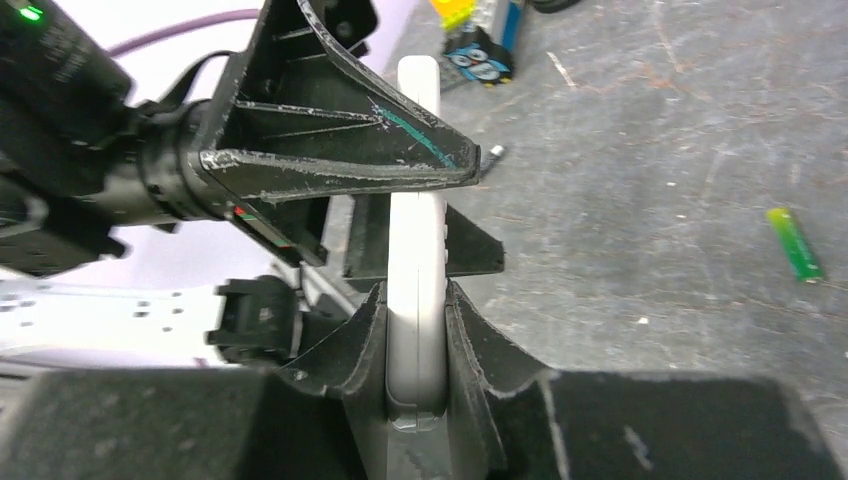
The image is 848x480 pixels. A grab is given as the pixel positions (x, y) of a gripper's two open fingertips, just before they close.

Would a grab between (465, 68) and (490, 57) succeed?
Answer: No

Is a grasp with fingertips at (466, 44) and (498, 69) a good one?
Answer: Yes

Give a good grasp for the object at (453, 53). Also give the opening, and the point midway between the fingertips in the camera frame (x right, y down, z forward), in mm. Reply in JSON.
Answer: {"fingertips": [[447, 75], [511, 49]], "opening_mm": 89, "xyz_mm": [58, -185, 449]}

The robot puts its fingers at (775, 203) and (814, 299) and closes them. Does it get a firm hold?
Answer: Yes

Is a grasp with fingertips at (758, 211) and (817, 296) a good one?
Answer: Yes

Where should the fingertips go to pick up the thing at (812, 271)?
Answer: [[762, 257], [836, 237]]

